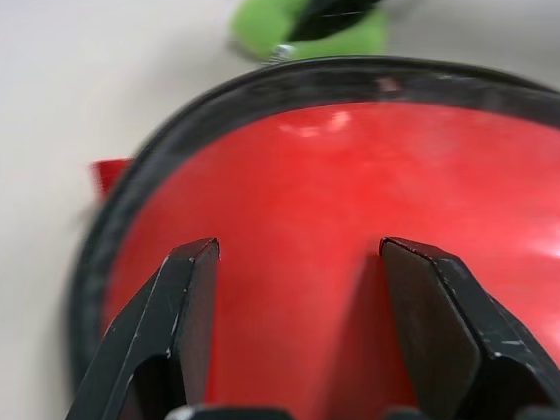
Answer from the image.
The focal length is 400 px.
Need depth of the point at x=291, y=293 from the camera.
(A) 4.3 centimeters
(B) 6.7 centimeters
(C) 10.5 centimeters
C
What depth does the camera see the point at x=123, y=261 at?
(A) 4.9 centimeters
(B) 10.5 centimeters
B
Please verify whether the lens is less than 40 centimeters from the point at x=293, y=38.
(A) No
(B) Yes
B
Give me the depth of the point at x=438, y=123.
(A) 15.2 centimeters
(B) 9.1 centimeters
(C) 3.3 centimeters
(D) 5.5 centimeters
A
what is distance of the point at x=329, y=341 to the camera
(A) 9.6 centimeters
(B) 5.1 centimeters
A
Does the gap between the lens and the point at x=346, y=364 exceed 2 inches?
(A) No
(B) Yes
B
